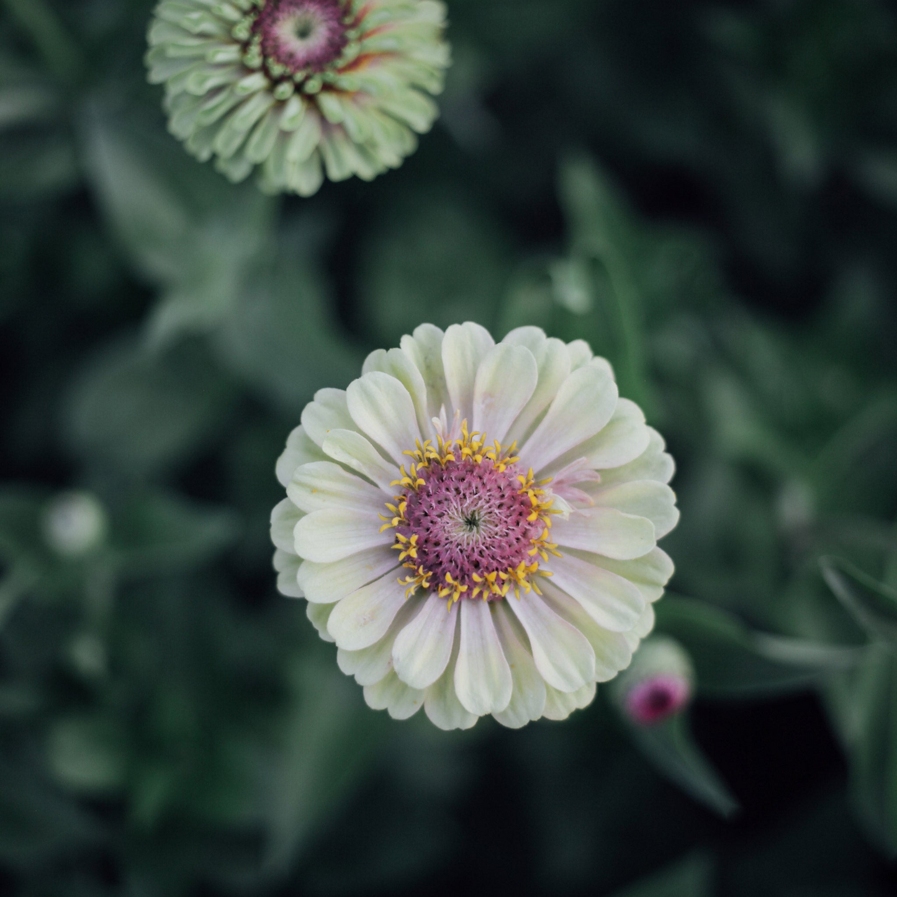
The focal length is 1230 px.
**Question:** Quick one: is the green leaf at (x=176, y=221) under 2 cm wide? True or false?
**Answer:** False

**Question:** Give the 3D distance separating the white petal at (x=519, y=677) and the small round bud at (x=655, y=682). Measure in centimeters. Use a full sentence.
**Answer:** In the real scene, the white petal at (x=519, y=677) and the small round bud at (x=655, y=682) are separated by 4.2 cm, point to point.

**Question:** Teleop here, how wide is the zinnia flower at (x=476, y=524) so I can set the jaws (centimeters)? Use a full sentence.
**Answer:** The estimated width of the zinnia flower at (x=476, y=524) is 6.8 cm.

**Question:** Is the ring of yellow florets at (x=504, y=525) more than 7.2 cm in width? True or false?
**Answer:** False

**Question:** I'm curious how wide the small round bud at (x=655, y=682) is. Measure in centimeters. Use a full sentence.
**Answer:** The width across the small round bud at (x=655, y=682) works out to 1.3 cm.

